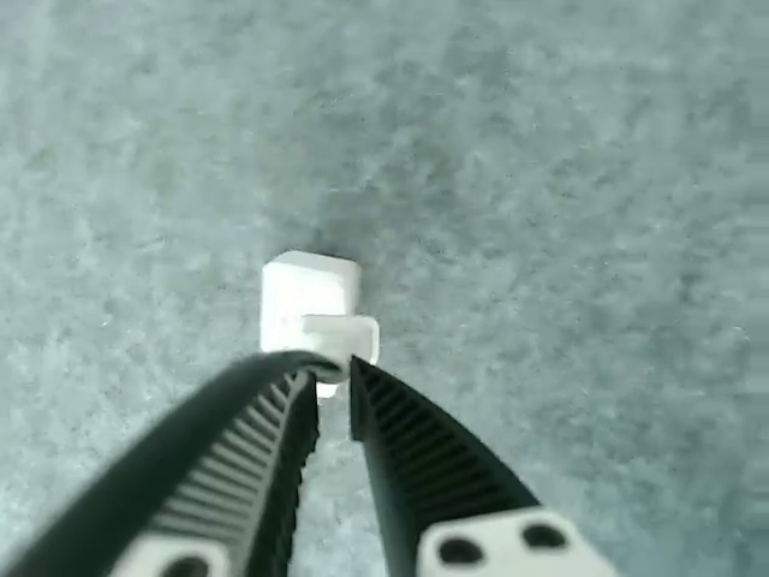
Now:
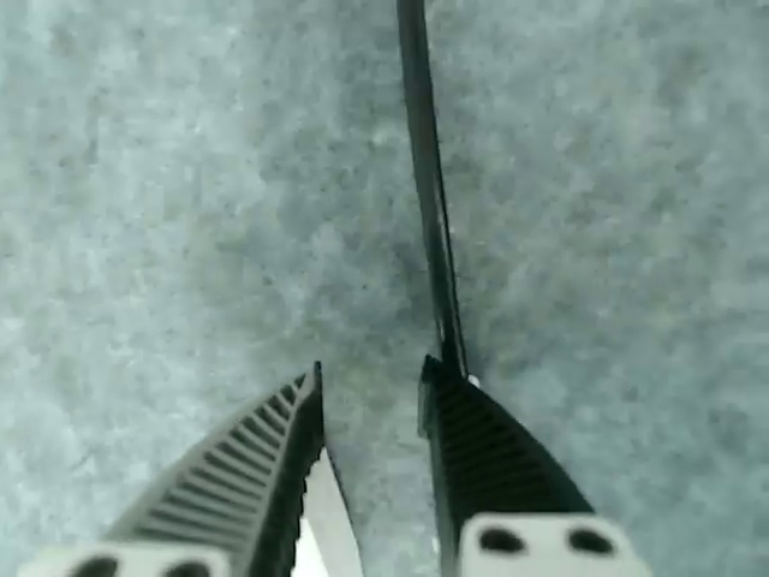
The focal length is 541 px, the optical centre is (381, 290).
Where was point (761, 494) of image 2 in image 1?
[615, 357]
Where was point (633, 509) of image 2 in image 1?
[538, 350]
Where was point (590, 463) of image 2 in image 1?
[522, 314]
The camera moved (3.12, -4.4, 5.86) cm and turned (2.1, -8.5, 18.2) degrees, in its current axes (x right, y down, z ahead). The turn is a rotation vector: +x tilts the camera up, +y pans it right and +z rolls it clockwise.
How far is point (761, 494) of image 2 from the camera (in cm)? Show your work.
In image 1: (615, 357)
Lens distortion: small
Without the rotation = (615, 357) rotated by (-2.1, 8.5, -18.2) degrees = (731, 287)
Disparity in y = 287 - 494 = -207 px
Pixels from centre = 287 - 290 = -3 px
Depth = (focal length * move down - pixels from centre * move ahead) / disparity = (541 * (-4.4) - (-3) * 5.86) / (-207) = (-2380.4 - (-17.58)) / (-207) = -2362.82 / (-207) = 11.4 cm
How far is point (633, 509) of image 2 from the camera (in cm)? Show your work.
In image 1: (538, 350)
Lens distortion: small
Without the rotation = (538, 350) rotated by (-2.1, 8.5, -18.2) degrees = (644, 305)
Disparity in y = 305 - 509 = -204 px
Pixels from centre = 305 - 290 = 15 px
Depth = (focal length * move down - pixels from centre * move ahead) / disparity = (541 * (-4.4) - 15 * 5.86) / (-204) = (-2380.4 - 87.9) / (-204) = -2468.3 / (-204) = 12.1 cm
